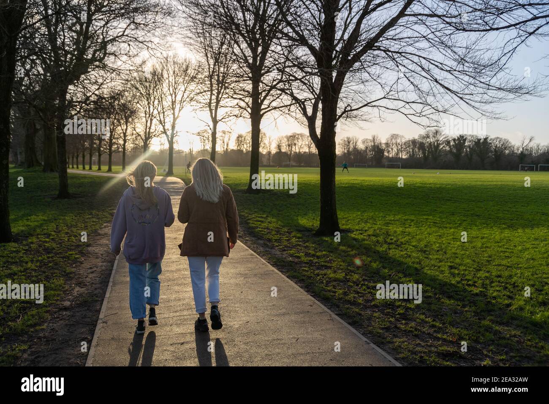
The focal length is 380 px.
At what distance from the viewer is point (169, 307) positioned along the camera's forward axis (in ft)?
16.7

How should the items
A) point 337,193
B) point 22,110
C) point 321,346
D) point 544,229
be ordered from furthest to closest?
1. point 337,193
2. point 22,110
3. point 544,229
4. point 321,346

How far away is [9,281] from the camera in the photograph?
20.1ft

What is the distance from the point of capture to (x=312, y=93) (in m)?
9.18

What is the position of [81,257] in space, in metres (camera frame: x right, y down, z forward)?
(-4.12, 1.18, 8.08)

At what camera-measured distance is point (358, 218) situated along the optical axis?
13.6 metres

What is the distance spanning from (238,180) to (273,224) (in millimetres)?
17978

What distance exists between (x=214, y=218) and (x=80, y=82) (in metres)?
9.86

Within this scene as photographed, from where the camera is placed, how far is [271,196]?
20094 mm

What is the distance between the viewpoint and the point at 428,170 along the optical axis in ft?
214

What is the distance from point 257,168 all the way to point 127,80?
944cm

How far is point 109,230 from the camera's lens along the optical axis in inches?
442

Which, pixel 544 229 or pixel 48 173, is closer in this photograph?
pixel 544 229

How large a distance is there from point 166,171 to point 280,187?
31272 mm

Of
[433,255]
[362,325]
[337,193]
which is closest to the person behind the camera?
[362,325]

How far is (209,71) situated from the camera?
12.7 m

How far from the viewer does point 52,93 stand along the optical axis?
40.2 ft

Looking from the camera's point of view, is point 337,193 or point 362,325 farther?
point 337,193

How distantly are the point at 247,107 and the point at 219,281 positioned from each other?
13211mm

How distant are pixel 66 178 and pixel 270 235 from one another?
1201 cm

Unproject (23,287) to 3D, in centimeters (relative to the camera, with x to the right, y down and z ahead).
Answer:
(-396, 135, 595)

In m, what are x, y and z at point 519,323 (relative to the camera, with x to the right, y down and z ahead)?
(3.19, 1.58, 4.93)

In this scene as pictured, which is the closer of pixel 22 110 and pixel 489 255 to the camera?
pixel 489 255
